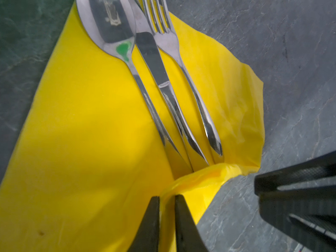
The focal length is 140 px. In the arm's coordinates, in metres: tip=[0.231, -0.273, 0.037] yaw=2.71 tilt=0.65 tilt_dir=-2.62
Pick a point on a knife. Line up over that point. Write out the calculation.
Knife: at (150, 55)
Spot straight below the gripper: (163, 205)
Gap right in the image ~ -0.004 m
Gap up in the image ~ 0.104 m
Image right, in the arm's axes = (cos(yaw), sin(yaw)) = (cos(2.71), sin(2.71)) = (-0.908, 0.418)
Image up, in the arm's axes = (-sin(yaw), cos(yaw)) = (-0.418, -0.908)
Move = gap right * image right + gap up * image up = -0.004 * (-0.908, 0.418) + 0.104 * (-0.418, -0.908) = (-0.040, -0.096) m
Target = tip + move = (0.231, -0.273) + (-0.040, -0.096) = (0.191, -0.369) m
Distance to move = sqrt((-0.040)**2 + (-0.096)**2) = 0.104 m
Already lined up (within 0.02 m)? 0.104 >= 0.02, so no
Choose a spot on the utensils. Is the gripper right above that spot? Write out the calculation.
Utensils: at (163, 83)
Spot straight below the gripper: (163, 205)
Gap right in the image ~ 0.008 m
Gap up in the image ~ 0.084 m
Image right, in the arm's axes = (cos(yaw), sin(yaw)) = (cos(2.71), sin(2.71)) = (-0.908, 0.418)
Image up, in the arm's axes = (-sin(yaw), cos(yaw)) = (-0.418, -0.908)
Move = gap right * image right + gap up * image up = 0.008 * (-0.908, 0.418) + 0.084 * (-0.418, -0.908) = (-0.042, -0.073) m
Target = tip + move = (0.231, -0.273) + (-0.042, -0.073) = (0.189, -0.346) m
Distance to move = sqrt((-0.042)**2 + (-0.073)**2) = 0.084 m
Lined up (within 0.02 m)? 0.084 >= 0.02, so no
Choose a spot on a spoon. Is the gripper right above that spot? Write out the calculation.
Spoon: at (109, 26)
Spot straight below the gripper: (163, 205)
Gap right in the image ~ -0.035 m
Gap up in the image ~ 0.114 m
Image right, in the arm's axes = (cos(yaw), sin(yaw)) = (cos(2.71), sin(2.71)) = (-0.908, 0.418)
Image up, in the arm's axes = (-sin(yaw), cos(yaw)) = (-0.418, -0.908)
Move = gap right * image right + gap up * image up = -0.035 * (-0.908, 0.418) + 0.114 * (-0.418, -0.908) = (-0.016, -0.118) m
Target = tip + move = (0.231, -0.273) + (-0.016, -0.118) = (0.215, -0.391) m
Distance to move = sqrt((-0.016)**2 + (-0.118)**2) = 0.119 m
Lined up (within 0.02 m)? 0.119 >= 0.02, so no
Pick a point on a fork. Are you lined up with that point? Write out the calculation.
Fork: at (170, 43)
Spot straight below the gripper: (163, 205)
Gap right in the image ~ 0.014 m
Gap up in the image ~ 0.116 m
Image right, in the arm's axes = (cos(yaw), sin(yaw)) = (cos(2.71), sin(2.71)) = (-0.908, 0.418)
Image up, in the arm's axes = (-sin(yaw), cos(yaw)) = (-0.418, -0.908)
Move = gap right * image right + gap up * image up = 0.014 * (-0.908, 0.418) + 0.116 * (-0.418, -0.908) = (-0.061, -0.099) m
Target = tip + move = (0.231, -0.273) + (-0.061, -0.099) = (0.170, -0.372) m
Distance to move = sqrt((-0.061)**2 + (-0.099)**2) = 0.116 m
Lined up (within 0.02 m)? 0.116 >= 0.02, so no
